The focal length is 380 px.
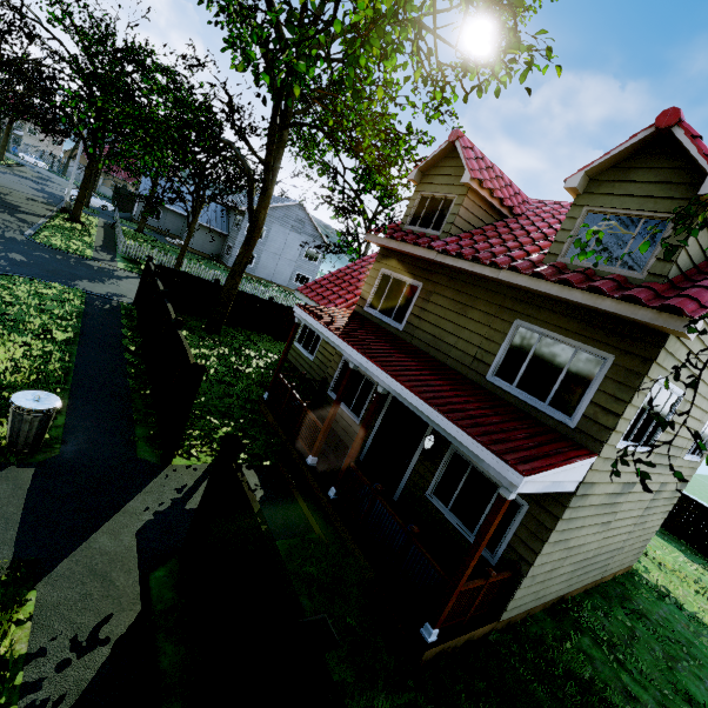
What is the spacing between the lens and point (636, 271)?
6.25m

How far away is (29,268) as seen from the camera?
1588cm

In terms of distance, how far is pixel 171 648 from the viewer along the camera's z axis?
4.76 meters

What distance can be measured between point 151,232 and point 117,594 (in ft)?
149

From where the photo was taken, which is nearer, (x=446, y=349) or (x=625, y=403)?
(x=625, y=403)

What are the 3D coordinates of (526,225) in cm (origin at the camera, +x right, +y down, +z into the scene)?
(459, -343, 987)

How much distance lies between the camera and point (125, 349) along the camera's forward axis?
12.2m

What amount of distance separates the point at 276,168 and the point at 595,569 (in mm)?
17322

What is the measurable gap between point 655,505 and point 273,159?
57.7 ft

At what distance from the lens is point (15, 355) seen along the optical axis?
9.21 meters

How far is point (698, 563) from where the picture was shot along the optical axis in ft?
48.3

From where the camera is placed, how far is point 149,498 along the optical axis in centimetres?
685

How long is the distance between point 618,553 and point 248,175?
18.3 metres

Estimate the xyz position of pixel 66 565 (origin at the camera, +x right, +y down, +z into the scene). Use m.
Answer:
(-3.87, 2.84, 5.19)

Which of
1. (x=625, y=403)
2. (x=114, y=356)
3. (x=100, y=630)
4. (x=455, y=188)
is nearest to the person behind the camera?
(x=100, y=630)

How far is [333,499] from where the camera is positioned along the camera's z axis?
8233mm

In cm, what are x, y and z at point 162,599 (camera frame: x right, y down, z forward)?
(-262, 337, 528)

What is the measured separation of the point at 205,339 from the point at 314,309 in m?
7.58

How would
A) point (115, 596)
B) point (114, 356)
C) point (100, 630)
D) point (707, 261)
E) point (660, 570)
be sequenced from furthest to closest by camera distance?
point (660, 570) → point (114, 356) → point (707, 261) → point (115, 596) → point (100, 630)

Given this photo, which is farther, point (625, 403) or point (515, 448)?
point (625, 403)

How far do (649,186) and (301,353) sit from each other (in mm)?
12575

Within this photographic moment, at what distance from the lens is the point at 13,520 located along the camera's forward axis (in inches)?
216
